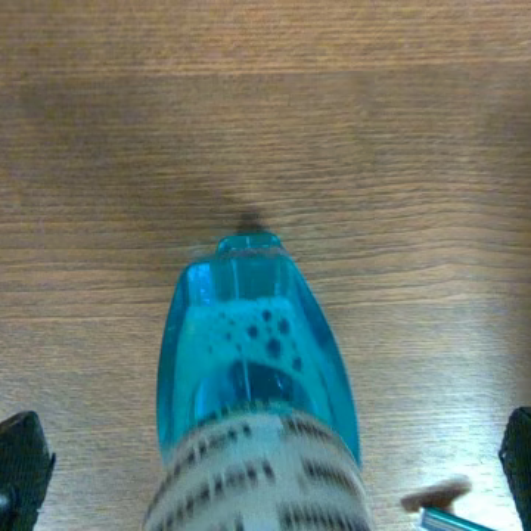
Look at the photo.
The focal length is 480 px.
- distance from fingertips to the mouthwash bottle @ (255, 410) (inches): 1
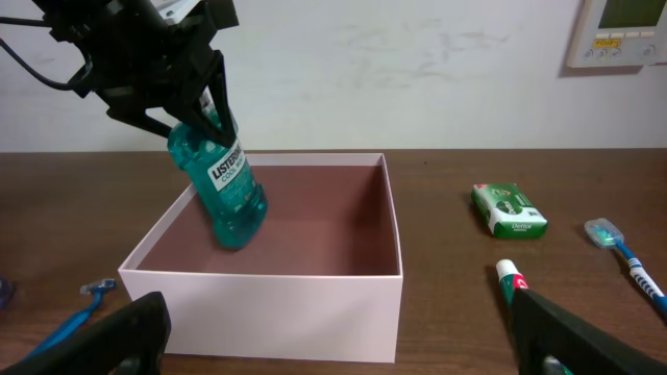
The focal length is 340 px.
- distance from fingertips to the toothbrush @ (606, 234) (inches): 16
